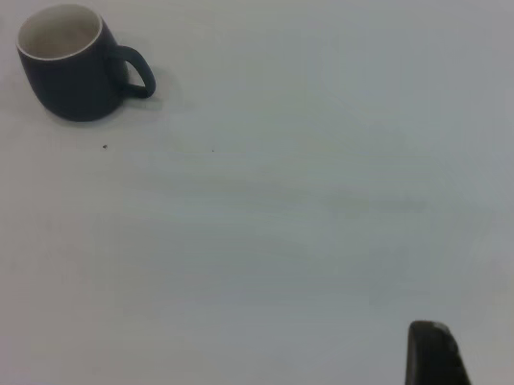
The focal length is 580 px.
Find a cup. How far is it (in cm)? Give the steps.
Location: (73, 60)
Endpoints: (29, 82), (116, 44)
Size in pixels = sqrt((116 - 29)^2 + (82 - 44)^2) = 95 px
True size: about 8.9 cm
Depth = focal length * true size / size in pixels = 580 * 8.9 / 95 = 54.3 cm
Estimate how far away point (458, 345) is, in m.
0.47
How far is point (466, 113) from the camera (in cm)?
60.8
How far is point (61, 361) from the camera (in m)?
0.47
